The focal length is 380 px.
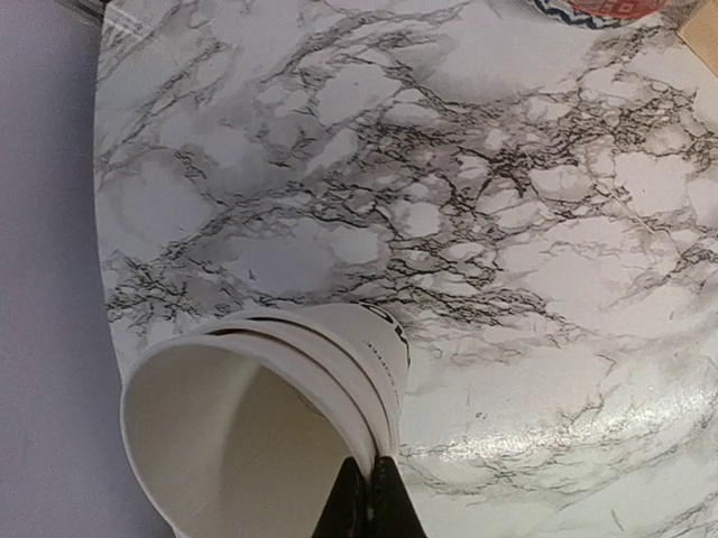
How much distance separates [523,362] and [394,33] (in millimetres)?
233

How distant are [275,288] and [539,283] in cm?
17.0

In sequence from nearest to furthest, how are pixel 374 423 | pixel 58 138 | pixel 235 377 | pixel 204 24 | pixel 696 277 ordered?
pixel 374 423 → pixel 235 377 → pixel 696 277 → pixel 204 24 → pixel 58 138

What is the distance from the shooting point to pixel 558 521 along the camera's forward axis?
0.212 metres

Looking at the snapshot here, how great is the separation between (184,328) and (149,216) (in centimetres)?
9.8

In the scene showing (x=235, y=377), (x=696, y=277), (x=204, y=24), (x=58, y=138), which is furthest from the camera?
(x=58, y=138)

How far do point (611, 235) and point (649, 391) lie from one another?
0.354 ft

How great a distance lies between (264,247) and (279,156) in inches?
2.49

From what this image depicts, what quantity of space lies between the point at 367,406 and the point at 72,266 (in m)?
0.360

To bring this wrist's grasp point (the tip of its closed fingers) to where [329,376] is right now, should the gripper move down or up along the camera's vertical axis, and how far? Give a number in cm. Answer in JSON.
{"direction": "up", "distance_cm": 2.5}

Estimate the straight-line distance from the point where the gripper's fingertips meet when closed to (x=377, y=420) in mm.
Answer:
17

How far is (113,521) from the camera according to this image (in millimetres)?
276

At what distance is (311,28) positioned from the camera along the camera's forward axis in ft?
0.775

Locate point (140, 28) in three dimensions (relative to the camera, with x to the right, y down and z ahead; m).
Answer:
(-0.226, -0.249, 0.277)

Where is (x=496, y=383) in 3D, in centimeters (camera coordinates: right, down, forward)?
(8.1, 6.7, 22.1)

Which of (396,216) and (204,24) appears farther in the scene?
(204,24)

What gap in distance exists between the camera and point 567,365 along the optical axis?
0.209m

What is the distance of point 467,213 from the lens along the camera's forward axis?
22.0 centimetres

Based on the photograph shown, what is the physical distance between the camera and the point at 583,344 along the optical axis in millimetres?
206

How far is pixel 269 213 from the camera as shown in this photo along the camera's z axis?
0.820 ft

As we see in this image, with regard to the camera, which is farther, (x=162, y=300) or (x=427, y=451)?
(x=162, y=300)

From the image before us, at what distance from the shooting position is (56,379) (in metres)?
0.265

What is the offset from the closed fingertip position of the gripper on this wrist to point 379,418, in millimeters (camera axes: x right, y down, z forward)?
(3, -10, 16)

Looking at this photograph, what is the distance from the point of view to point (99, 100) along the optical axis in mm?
292

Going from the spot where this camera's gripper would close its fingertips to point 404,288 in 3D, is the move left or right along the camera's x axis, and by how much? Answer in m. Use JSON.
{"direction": "right", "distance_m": 0.022}

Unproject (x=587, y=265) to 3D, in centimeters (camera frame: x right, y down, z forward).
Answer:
(13.4, -0.7, 20.3)

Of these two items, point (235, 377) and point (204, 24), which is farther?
point (204, 24)
